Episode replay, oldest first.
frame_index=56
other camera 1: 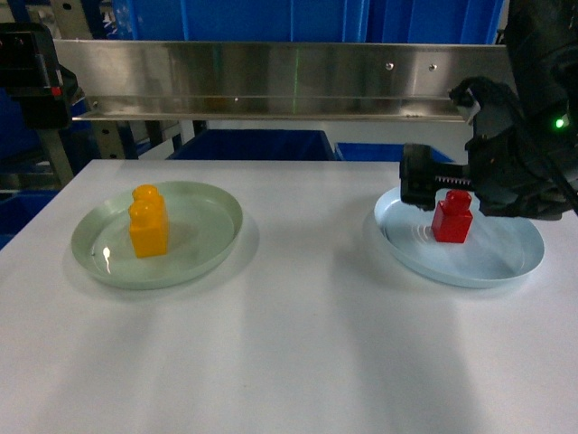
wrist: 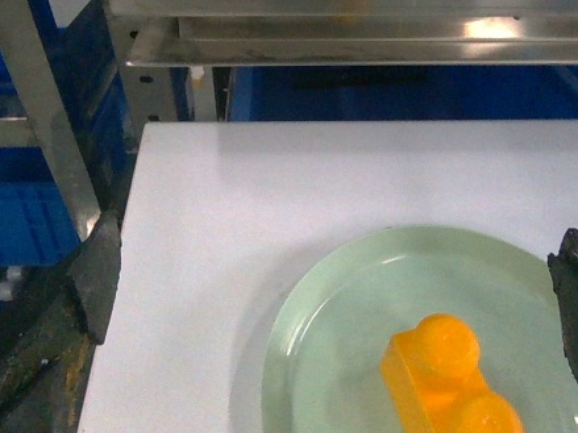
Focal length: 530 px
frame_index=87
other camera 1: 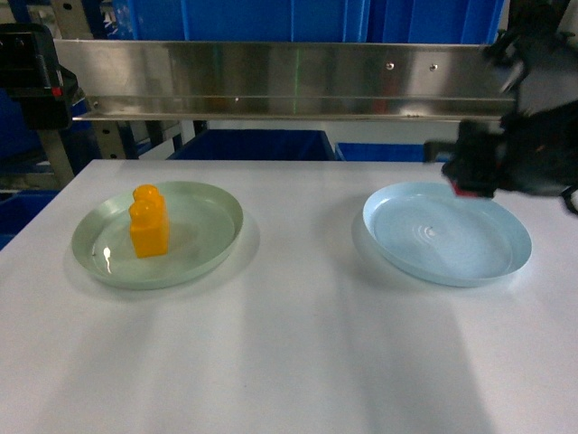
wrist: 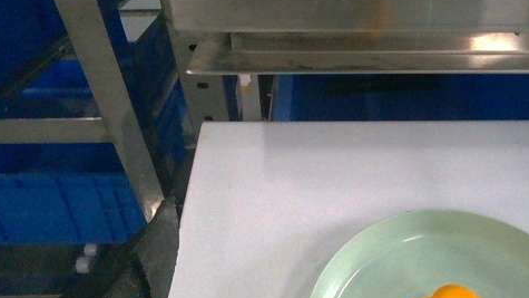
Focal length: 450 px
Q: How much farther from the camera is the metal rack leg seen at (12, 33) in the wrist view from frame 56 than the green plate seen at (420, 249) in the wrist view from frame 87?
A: 5.1 in
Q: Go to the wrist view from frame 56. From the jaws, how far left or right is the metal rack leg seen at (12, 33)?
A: 8.9 in to the left
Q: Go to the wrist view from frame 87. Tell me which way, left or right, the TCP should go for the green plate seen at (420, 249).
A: right
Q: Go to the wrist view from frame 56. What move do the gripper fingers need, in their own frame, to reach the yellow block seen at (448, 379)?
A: 2.2 in to the right; 4.6 in down; 2.2 in forward
